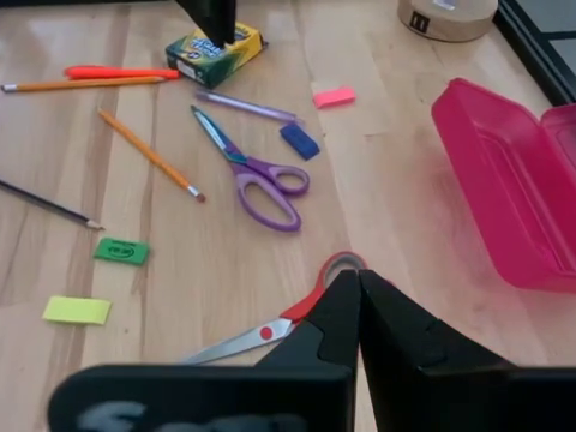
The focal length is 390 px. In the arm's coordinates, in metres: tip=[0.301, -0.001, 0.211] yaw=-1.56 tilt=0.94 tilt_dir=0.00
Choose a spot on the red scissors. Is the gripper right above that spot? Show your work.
Red scissors: pixel (274, 330)
Going straight down, the gripper lands at: (324, 403)
Gap right in the image ≈ -0.041 m
Gap up in the image ≈ 0.054 m
Image right, in the arm's axes = (cos(yaw), sin(yaw)) = (cos(-1.56), sin(-1.56)) = (0.011, -1.000)
Image up, in the arm's axes = (-sin(yaw), cos(yaw)) = (1.000, 0.011)
Move = gap right · image right + gap up · image up = -0.041 · (0.011, -1.000) + 0.054 · (1.000, 0.011) = (0.054, 0.042) m
Target = tip + move = (0.301, -0.001) + (0.054, 0.042) = (0.355, 0.041) m
Distance to move = √(0.054² + 0.042²) = 0.068 m
Lined up (within 0.02 m)? 0.068 ≥ 0.02, so no
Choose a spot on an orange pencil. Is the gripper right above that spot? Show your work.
Orange pencil: pixel (121, 130)
Going straight down, the gripper lands at: (324, 403)
Gap right in the image ≈ -0.223 m
Gap up in the image ≈ 0.271 m
Image right, in the arm's axes = (cos(yaw), sin(yaw)) = (cos(-1.56), sin(-1.56)) = (0.011, -1.000)
Image up, in the arm's axes = (-sin(yaw), cos(yaw)) = (1.000, 0.011)
Move = gap right · image right + gap up · image up = -0.223 · (0.011, -1.000) + 0.271 · (1.000, 0.011) = (0.269, 0.226) m
Target = tip + move = (0.301, -0.001) + (0.269, 0.226) = (0.570, 0.225) m
Distance to move = √(0.269² + 0.226²) = 0.351 m
Lined up (within 0.02 m)? 0.351 ≥ 0.02, so no
